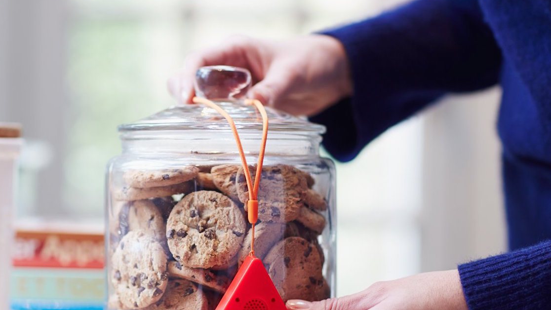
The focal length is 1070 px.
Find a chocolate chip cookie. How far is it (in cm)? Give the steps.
Pixel: (205, 229)
Endpoints: (171, 251), (238, 208)
Size in pixels = √((238 - 171)² + (251 - 208)²) = 80 px
True size ≈ 5.3 cm
Depth = focal length × true size / size in pixels = 1070 × 5.3 / 80 = 70.9 cm
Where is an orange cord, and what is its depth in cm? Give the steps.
Pixel: (245, 164)
Endpoints: (246, 99), (254, 253)
Size in pixels = √((254 - 246)² + (253 - 99)²) = 154 px
True size ≈ 10.1 cm
Depth = focal length × true size / size in pixels = 1070 × 10.1 / 154 = 70.2 cm
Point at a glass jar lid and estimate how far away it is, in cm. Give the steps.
Pixel: (230, 101)
Endpoints: (120, 126), (324, 128)
Size in pixels = √((324 - 120)² + (128 - 126)²) = 204 px
True size ≈ 14.6 cm
Depth = focal length × true size / size in pixels = 1070 × 14.6 / 204 = 76.6 cm
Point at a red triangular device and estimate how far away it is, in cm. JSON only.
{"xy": [252, 308], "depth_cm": 69.4}
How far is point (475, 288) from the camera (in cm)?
68.5
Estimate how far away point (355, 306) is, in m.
0.70
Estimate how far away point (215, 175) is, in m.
0.72
